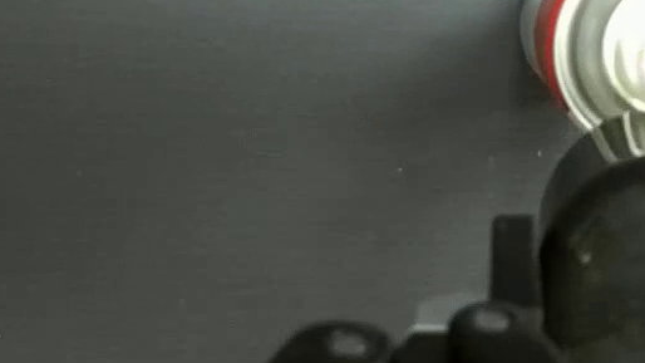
**How far into the scene is the spot seen at (x=589, y=29), counting from the camera?**
190 mm

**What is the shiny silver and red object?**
It looks like a metal can.

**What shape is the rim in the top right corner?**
The rim is round.

**So how far is the point at (x=52, y=260) from the point at (x=335, y=15)?**
146 mm

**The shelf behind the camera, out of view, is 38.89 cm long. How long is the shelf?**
The shelf is 38.89 cm long.

**dist the spot seen at (x=589, y=29) to the point at (x=118, y=349)?**
261 mm

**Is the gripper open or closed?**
It's hard to tell, as the gripper is only partly in view.

